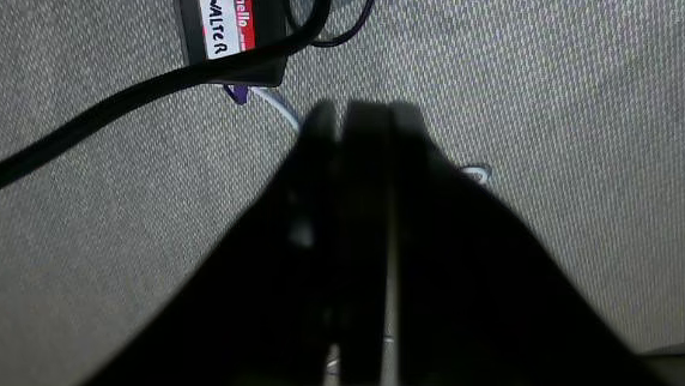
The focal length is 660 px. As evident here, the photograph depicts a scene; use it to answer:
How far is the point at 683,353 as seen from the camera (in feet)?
3.311

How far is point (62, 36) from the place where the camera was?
0.752 metres

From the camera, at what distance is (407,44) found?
0.706 meters

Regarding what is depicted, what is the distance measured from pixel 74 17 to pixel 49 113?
143mm

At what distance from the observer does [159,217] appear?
36.13 inches

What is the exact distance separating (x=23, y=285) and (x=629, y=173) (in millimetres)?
889

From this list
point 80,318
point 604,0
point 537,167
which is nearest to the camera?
point 604,0

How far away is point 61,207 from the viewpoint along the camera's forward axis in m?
0.915

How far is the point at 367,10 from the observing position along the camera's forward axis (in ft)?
2.248

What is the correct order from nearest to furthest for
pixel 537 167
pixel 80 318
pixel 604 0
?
pixel 604 0 → pixel 537 167 → pixel 80 318

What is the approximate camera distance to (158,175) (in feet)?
2.851

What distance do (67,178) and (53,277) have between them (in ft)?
0.695

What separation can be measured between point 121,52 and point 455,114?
1.265 ft

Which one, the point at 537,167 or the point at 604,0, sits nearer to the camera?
the point at 604,0

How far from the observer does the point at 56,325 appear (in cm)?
108.7

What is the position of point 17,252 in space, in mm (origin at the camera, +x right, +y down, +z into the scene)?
(-472, 87, 980)

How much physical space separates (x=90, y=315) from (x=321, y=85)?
59.1 centimetres

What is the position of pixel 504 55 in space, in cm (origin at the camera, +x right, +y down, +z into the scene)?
(17.6, -14.8, 70.5)

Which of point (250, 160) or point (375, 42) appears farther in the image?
point (250, 160)

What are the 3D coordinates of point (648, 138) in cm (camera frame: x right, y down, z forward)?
(36.0, -6.4, 75.5)

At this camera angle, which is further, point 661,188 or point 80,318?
point 80,318

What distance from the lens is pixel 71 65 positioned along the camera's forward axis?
775 mm

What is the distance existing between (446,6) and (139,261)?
0.581m
